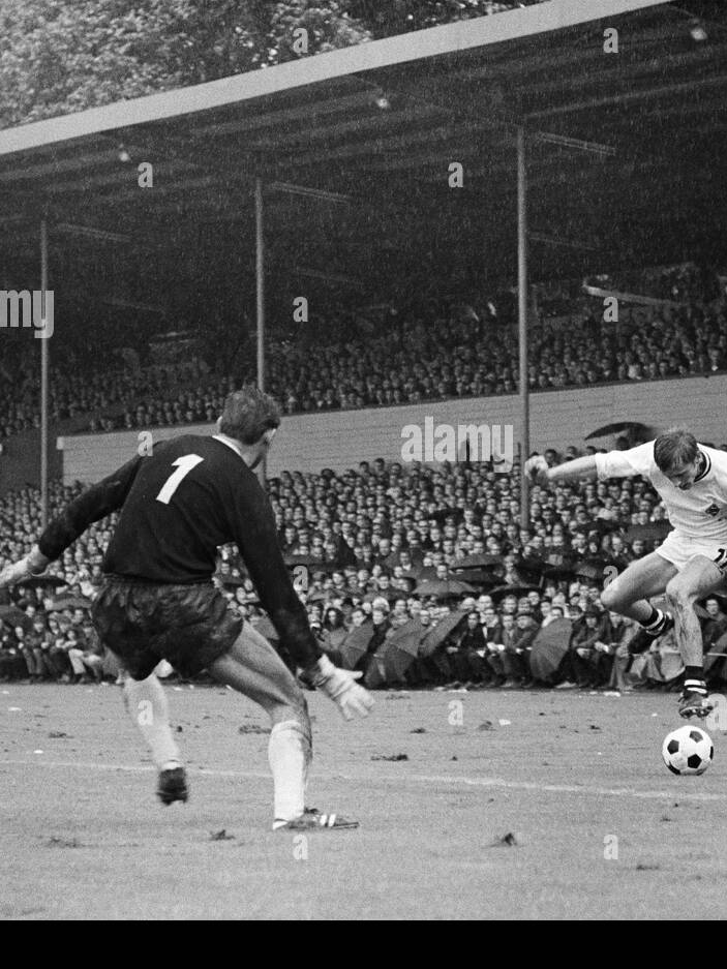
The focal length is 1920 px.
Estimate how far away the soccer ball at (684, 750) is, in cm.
1146.1
